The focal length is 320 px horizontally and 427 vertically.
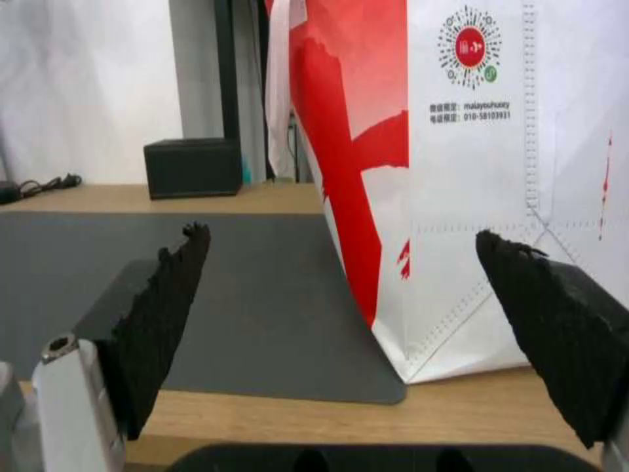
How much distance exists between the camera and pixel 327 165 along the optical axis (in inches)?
11.32

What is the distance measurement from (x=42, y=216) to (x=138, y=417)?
0.846m

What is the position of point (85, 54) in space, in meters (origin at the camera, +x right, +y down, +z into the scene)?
(-0.617, -0.365, 0.851)

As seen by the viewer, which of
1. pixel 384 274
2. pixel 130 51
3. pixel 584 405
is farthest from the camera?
pixel 130 51

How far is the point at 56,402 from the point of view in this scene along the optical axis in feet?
0.201

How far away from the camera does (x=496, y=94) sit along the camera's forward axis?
23.1 centimetres

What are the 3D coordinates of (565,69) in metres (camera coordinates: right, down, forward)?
(0.184, -0.090, 0.230)

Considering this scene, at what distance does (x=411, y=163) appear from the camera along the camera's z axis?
0.786 ft

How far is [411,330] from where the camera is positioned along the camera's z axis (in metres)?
0.262

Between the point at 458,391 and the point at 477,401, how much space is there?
0.015 meters

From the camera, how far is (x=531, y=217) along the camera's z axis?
0.798ft

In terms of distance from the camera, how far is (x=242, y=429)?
0.244 m

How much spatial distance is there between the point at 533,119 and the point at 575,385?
0.203 m

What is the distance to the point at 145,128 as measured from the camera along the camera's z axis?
2.893 feet

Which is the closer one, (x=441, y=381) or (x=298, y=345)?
(x=441, y=381)

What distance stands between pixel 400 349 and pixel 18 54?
1150 millimetres

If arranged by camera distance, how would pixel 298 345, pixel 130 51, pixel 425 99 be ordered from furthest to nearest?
pixel 130 51, pixel 298 345, pixel 425 99

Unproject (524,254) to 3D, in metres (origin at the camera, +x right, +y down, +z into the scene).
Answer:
(0.065, 0.005, 0.098)

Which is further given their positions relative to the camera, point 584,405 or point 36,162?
point 36,162

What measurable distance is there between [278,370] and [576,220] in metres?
0.263

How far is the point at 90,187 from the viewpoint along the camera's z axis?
907 millimetres

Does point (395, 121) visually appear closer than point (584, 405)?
No

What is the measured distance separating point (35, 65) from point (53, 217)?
418 mm
